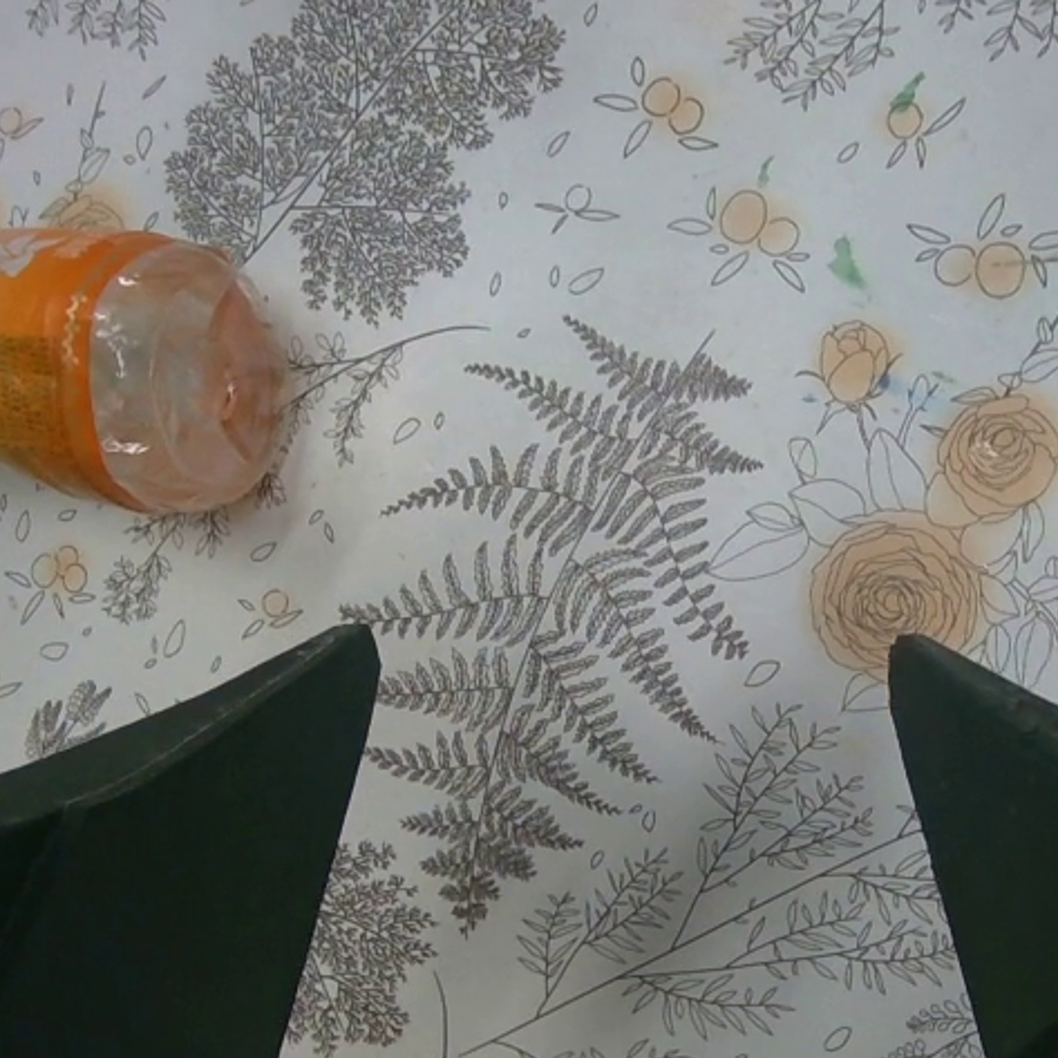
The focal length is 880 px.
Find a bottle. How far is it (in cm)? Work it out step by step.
Pixel: (115, 363)
Edges: (112, 233), (112, 502)
Span in the image = 502 - 233 = 269 px
True span ≈ 5.6 cm
Distance = focal length · true span / span in the image = 880 · 5.6 / 269 = 18.3 cm
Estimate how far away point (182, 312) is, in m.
0.185
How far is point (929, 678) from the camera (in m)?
0.133
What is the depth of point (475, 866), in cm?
22.4
